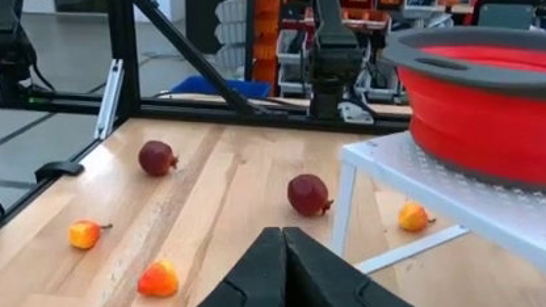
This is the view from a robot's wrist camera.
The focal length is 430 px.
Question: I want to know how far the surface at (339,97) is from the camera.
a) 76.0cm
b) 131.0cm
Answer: a

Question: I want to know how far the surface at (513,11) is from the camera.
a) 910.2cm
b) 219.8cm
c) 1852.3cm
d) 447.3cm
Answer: b

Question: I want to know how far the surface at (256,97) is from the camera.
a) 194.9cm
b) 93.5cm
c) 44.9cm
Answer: b

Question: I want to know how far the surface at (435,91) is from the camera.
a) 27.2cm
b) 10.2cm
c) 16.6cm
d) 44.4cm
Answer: a

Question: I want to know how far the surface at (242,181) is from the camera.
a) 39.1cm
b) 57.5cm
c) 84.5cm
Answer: b

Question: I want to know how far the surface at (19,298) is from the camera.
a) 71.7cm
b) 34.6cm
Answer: b

